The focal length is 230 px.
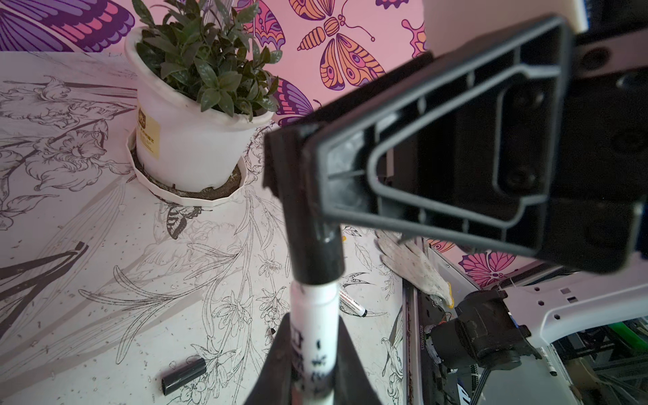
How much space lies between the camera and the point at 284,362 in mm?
62

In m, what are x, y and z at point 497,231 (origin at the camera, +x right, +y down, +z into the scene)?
(0.055, 0.009, 0.067)

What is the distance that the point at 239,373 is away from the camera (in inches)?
9.33

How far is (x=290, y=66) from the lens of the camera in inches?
22.59

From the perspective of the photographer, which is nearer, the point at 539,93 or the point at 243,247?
the point at 539,93

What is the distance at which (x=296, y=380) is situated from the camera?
0.209ft

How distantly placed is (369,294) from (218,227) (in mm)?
281

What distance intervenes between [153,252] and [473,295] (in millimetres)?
463

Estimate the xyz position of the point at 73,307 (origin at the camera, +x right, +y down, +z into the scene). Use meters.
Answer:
(-0.208, 0.090, 0.199)

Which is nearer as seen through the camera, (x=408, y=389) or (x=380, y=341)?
(x=408, y=389)

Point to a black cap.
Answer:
(318, 255)

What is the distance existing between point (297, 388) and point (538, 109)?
0.328 ft

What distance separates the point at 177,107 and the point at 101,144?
16.1cm

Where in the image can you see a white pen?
(314, 316)

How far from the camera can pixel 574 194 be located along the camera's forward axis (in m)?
0.068

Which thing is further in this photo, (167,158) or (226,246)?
(226,246)

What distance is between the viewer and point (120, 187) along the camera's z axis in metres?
0.282

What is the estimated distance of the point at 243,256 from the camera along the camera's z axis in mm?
319

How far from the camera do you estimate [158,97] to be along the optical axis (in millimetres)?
229
